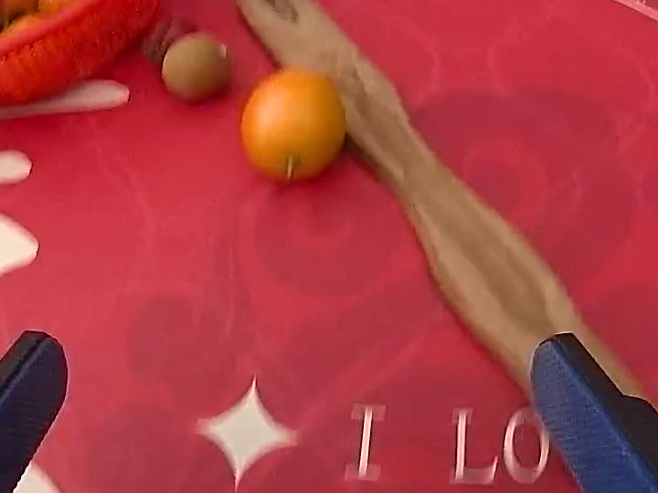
Which edge should a side-to-side scan start from, right or left, if the long wooden stick seen at (492, 277) is meant to come ahead of the orange seen at (293, 120)?
right

If this photo were mirrored by mistake, on which side of the long wooden stick seen at (492, 277) would the orange seen at (293, 120) appear, left or right?
right

